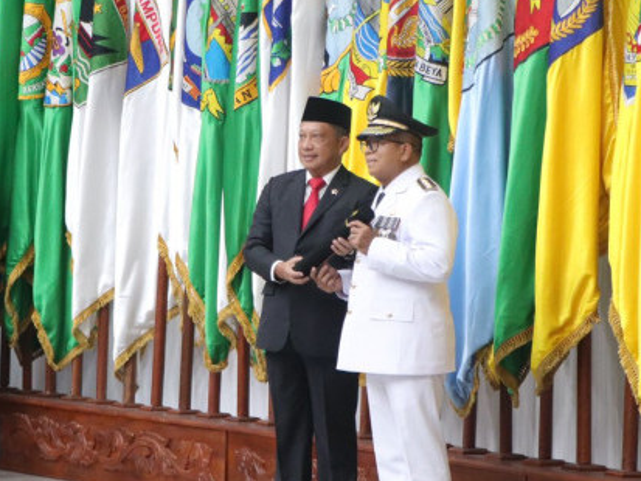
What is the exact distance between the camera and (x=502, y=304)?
9149 millimetres

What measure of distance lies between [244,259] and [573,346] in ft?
5.37

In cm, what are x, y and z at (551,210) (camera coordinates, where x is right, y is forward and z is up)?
(72, 894, 9)

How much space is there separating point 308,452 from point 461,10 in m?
1.60

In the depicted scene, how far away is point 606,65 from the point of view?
8.96 metres

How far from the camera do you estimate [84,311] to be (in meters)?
12.5

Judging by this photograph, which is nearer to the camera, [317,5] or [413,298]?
[413,298]

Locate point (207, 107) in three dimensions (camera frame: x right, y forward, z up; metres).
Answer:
(-0.45, 11.31, 0.53)

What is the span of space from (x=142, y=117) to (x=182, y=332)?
0.99 meters

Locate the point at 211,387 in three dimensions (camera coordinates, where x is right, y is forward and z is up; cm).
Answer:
(-44, 1163, -60)

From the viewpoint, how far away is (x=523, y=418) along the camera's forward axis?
985cm

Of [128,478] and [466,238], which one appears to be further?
[128,478]

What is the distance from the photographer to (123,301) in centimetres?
1216

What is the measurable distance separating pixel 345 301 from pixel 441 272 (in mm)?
824

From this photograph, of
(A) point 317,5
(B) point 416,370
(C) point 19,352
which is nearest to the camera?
(B) point 416,370

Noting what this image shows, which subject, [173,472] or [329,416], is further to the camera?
[173,472]

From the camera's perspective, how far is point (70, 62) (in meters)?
12.8

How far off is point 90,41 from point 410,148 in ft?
13.6

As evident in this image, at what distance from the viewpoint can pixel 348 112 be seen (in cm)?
898

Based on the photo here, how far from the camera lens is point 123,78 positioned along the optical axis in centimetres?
1256

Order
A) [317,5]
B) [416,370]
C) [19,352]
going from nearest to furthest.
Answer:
1. [416,370]
2. [317,5]
3. [19,352]

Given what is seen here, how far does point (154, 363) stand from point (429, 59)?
2.92 m

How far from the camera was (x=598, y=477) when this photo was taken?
8.79m
